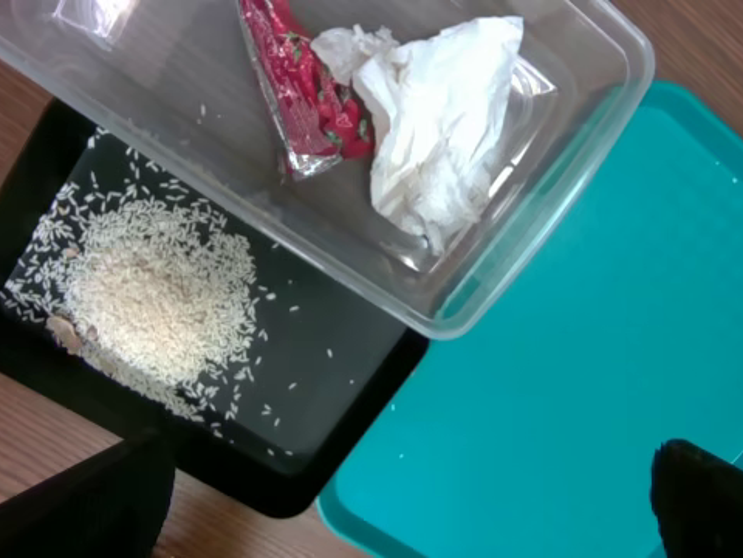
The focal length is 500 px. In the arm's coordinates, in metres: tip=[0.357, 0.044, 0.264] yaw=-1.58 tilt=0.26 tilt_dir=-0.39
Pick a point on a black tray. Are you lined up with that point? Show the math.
Black tray: at (277, 485)
Going straight down, the gripper lands at: (376, 249)
Error right in the image ~ -0.076 m
Error up in the image ~ -0.183 m
Image right, in the arm's axes = (cos(yaw), sin(yaw)) = (cos(-1.58), sin(-1.58)) = (-0.009, -1.000)
Image up, in the arm's axes = (-sin(yaw), cos(yaw)) = (1.000, -0.009)
Move = error right * image right + error up * image up = -0.076 * (-0.009, -1.000) + (-0.183) * (1.000, -0.009) = (-0.182, 0.078) m
New position = tip + move = (0.357, 0.044) + (-0.182, 0.078) = (0.175, 0.122) m
Distance to move = sqrt((-0.182)**2 + 0.078**2) = 0.198 m
Lined up (within 0.02 m)? 0.198 >= 0.02, so no
